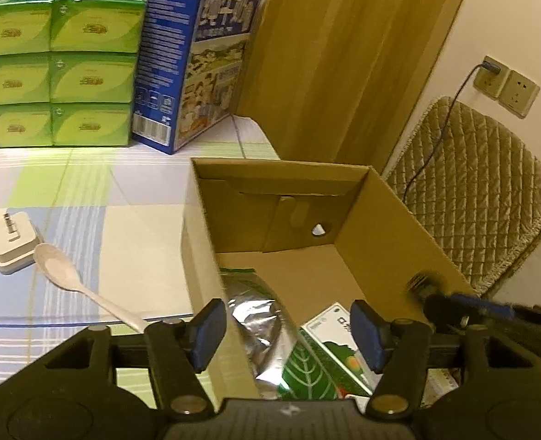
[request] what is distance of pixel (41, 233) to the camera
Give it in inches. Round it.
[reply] Pixel (41, 233) is at a depth of 14 in.
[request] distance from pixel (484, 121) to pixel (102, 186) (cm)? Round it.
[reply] Straight-line distance, pixel (484, 121) to pixel (102, 186): 77 cm.
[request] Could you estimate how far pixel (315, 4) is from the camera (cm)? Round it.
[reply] In camera coordinates, pixel (315, 4) has a depth of 59 cm.
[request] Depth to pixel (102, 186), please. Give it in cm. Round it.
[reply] From where the picture was taken, pixel (102, 186) is about 44 cm away.
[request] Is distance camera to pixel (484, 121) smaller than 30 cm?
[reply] No.
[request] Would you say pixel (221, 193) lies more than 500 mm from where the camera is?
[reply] No.
